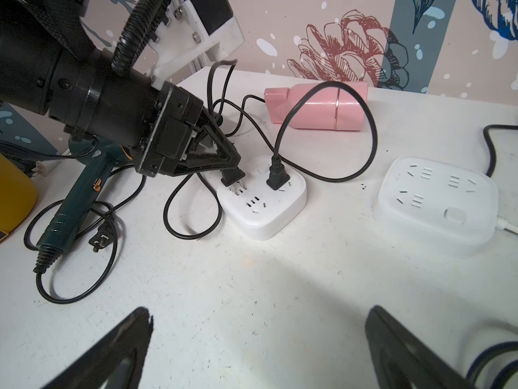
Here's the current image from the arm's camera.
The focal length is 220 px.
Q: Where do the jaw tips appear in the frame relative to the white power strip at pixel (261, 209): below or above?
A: below
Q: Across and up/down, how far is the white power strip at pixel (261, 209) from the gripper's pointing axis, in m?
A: right 0.001 m, down 0.041 m
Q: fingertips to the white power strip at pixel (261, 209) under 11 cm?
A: no
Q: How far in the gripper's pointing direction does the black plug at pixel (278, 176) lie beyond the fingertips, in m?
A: approx. 0.179 m
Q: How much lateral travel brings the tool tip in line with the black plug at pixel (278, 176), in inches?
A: right 0.9 in
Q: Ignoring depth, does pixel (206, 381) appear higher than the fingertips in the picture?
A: no
